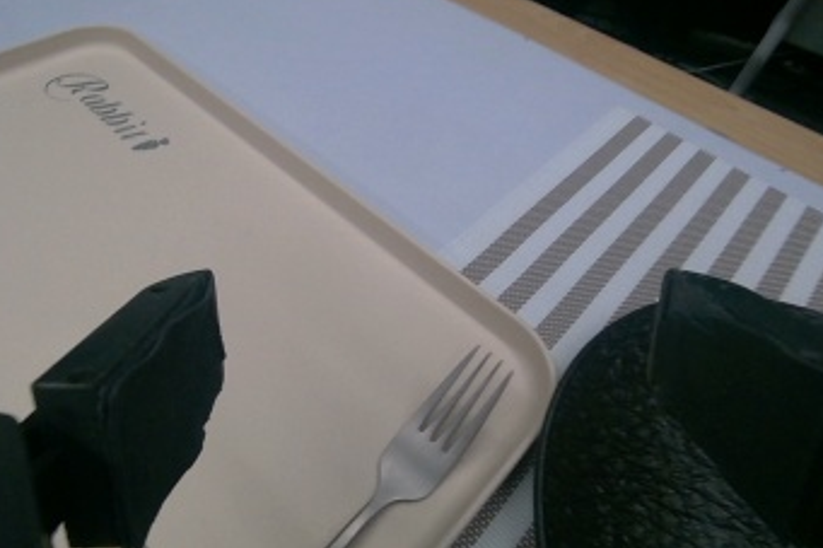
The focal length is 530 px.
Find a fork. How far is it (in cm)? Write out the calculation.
Position in the image: (428, 445)
Edges: (391, 439), (443, 479)
Size in the image = √((443 − 391)² + (479 − 439)²) = 66 px
True size ≈ 2.4 cm
Depth = focal length × true size / size in the image = 530 × 2.4 / 66 = 19.3 cm
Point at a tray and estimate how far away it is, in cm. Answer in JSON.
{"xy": [73, 187], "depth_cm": 27.4}
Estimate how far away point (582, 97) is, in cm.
37.0
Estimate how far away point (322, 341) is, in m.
0.23
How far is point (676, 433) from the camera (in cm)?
20.4
